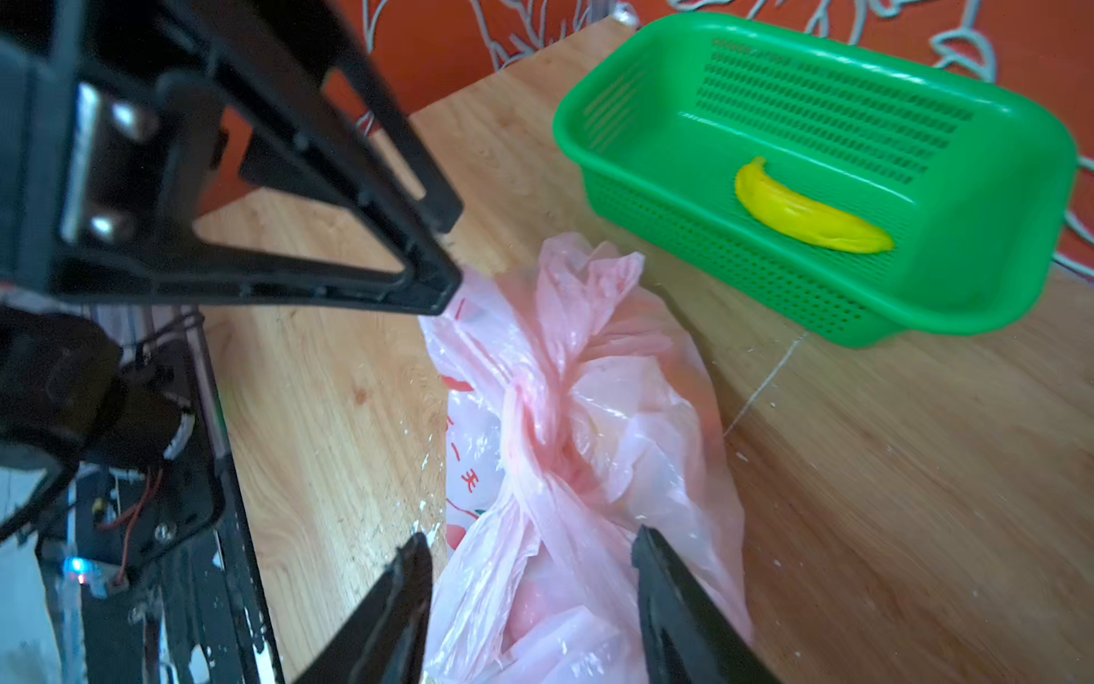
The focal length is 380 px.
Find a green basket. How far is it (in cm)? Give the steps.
Location: (913, 146)
Endpoints: (770, 306), (843, 45)
Span in pixels = √((843 − 770)² + (306 − 45)²) = 271 px
Real span ≈ 25.8 cm
Distance = focal length × real span ÷ span in pixels = 380 × 25.8 ÷ 271 = 36.2 cm
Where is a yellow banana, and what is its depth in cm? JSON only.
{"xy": [784, 210], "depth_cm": 37.1}
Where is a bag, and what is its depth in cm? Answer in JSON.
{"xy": [587, 450], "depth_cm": 17.6}
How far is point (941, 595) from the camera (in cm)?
25.0
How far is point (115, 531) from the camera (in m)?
0.309
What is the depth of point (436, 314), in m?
0.107
